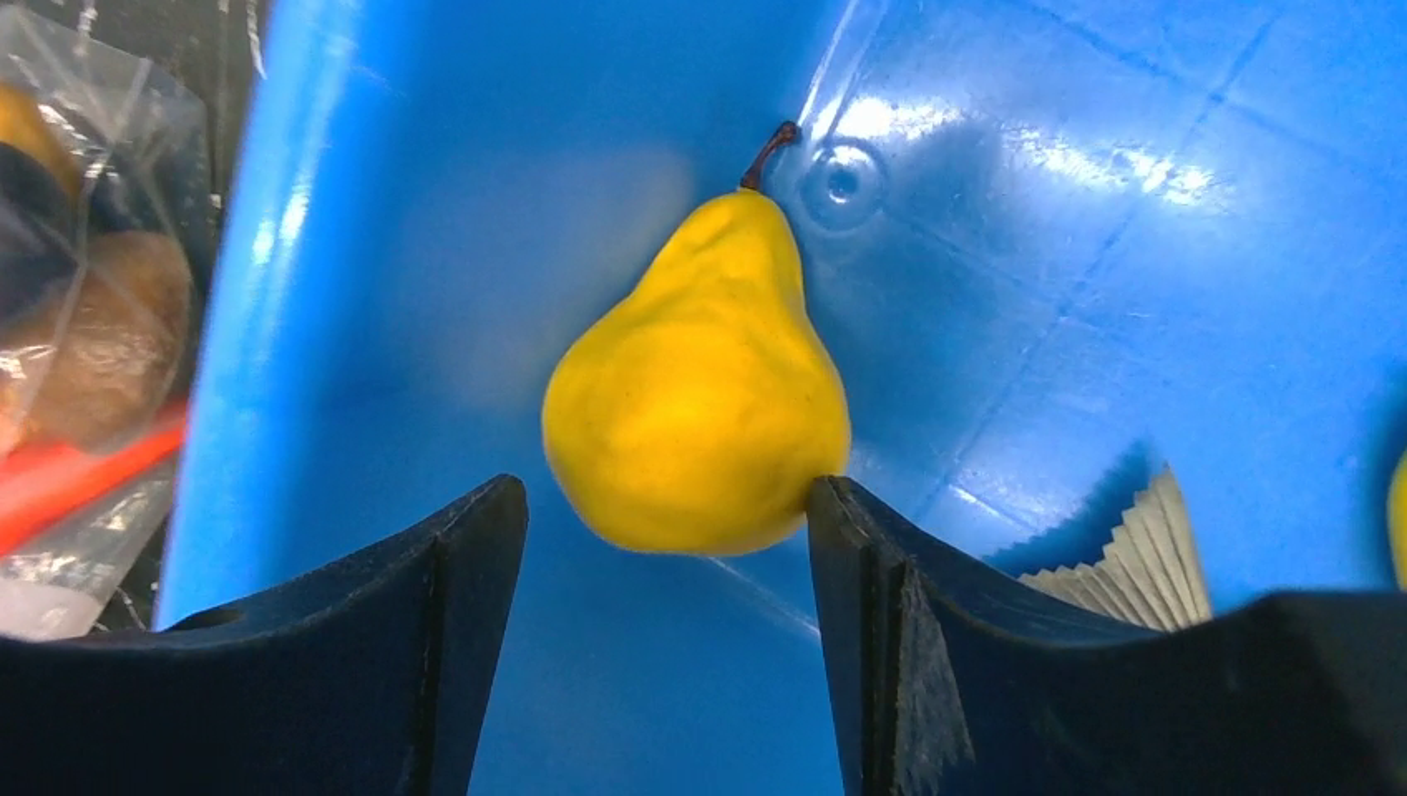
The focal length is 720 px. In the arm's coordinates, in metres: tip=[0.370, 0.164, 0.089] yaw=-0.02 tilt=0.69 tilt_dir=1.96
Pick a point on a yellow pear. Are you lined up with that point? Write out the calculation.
Yellow pear: at (697, 417)
Going straight down, the gripper lands at: (664, 488)
Gap right in the image ≈ 0.010 m
Gap up in the image ≈ 0.018 m
Image right, in the arm's axes = (cos(yaw), sin(yaw)) = (cos(-0.02), sin(-0.02)) = (1.000, -0.020)
Image up, in the arm's axes = (-sin(yaw), cos(yaw)) = (0.020, 1.000)
Move = gap right * image right + gap up * image up = 0.010 * (1.000, -0.020) + 0.018 * (0.020, 1.000) = (0.010, 0.018) m
New position = tip + move = (0.370, 0.164) + (0.010, 0.018) = (0.380, 0.182) m
Distance to move = sqrt(0.010^2 + 0.018^2) = 0.021 m
Lined up (within 0.02 m)? 0.021 >= 0.02, so no
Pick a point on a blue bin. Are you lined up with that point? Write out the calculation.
Blue bin: at (284, 332)
Going straight down, the gripper lands at: (664, 488)
Gap right in the image ≈ -0.033 m
Gap up in the image ≈ 0.040 m
Image right, in the arm's axes = (cos(yaw), sin(yaw)) = (cos(-0.02), sin(-0.02)) = (1.000, -0.020)
Image up, in the arm's axes = (-sin(yaw), cos(yaw)) = (0.020, 1.000)
Move = gap right * image right + gap up * image up = -0.033 * (1.000, -0.020) + 0.040 * (0.020, 1.000) = (-0.032, 0.041) m
New position = tip + move = (0.370, 0.164) + (-0.032, 0.041) = (0.338, 0.205) m
Distance to move = sqrt((-0.032)^2 + 0.041^2) = 0.052 m
Lined up (within 0.02 m)? 0.052 >= 0.02, so no
